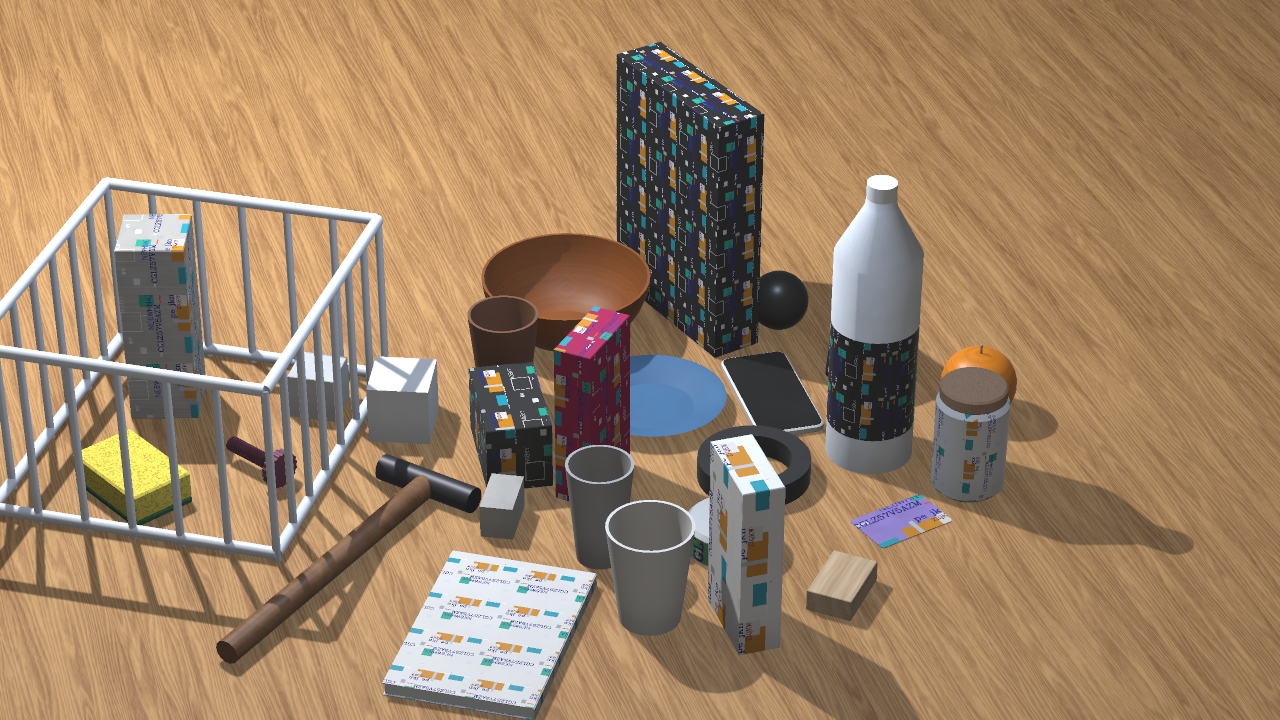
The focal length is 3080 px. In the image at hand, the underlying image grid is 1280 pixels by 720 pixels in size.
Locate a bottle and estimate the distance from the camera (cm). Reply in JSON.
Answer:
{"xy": [874, 336], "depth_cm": 300.2}

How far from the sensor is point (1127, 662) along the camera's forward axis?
9.300 feet

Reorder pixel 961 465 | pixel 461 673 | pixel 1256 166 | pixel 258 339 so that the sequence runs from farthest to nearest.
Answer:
pixel 1256 166
pixel 258 339
pixel 961 465
pixel 461 673

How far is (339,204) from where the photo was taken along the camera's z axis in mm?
3546

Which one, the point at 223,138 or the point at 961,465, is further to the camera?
the point at 223,138

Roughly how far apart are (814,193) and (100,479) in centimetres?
96.5

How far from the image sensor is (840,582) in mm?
2899

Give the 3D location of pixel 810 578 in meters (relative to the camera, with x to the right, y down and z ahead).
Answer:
(0.163, 0.209, 2.942)

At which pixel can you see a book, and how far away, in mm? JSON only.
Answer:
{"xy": [491, 635], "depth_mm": 2843}

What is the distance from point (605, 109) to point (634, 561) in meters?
1.055

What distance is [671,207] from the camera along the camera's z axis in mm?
3254

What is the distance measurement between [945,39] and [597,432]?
110.6 centimetres

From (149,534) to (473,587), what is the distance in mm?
331

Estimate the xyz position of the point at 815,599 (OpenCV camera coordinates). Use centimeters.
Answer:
(16.5, 22.5, 288.9)

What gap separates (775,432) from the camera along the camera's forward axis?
311.0cm

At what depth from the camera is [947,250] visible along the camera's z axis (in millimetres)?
3462

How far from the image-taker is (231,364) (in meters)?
3.258

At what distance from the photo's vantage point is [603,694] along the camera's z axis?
109.96 inches

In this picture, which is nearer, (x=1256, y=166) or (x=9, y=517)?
(x=9, y=517)
